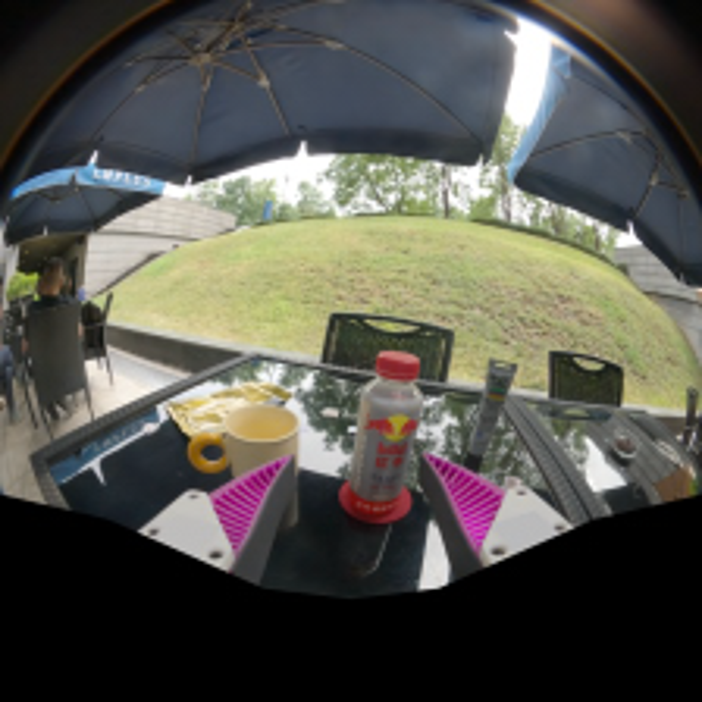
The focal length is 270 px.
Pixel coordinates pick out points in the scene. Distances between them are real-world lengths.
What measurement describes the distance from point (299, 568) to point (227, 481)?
0.157 metres

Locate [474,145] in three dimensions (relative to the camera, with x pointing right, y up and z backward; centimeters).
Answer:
(79.3, 131.8, -124.3)

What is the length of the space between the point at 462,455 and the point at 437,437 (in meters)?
0.074

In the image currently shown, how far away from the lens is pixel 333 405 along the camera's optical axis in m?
0.574

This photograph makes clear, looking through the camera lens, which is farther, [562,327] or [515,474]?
[562,327]

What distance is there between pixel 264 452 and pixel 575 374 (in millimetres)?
1073

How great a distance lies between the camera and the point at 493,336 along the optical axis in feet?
9.447

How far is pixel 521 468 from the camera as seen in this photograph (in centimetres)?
35.8

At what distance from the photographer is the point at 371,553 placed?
219mm

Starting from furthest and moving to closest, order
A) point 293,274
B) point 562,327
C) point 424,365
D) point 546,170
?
point 293,274, point 562,327, point 546,170, point 424,365

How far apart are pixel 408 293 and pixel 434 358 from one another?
2.604 m

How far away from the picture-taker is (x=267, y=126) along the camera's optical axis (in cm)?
139.5

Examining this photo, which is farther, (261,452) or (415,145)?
(415,145)

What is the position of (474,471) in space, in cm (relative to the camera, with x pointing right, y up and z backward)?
(18.9, -18.6, -36.1)

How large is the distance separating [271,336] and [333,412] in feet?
8.948

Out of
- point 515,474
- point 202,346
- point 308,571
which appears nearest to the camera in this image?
point 308,571

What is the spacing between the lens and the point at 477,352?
2767 millimetres

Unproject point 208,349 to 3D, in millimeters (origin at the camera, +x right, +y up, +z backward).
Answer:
(-1332, 9, -2311)

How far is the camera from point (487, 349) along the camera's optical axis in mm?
2778

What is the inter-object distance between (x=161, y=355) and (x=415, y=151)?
120.35 inches

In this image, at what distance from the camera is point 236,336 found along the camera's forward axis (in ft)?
10.293

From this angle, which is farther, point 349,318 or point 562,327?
point 562,327

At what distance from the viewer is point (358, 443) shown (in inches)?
10.34
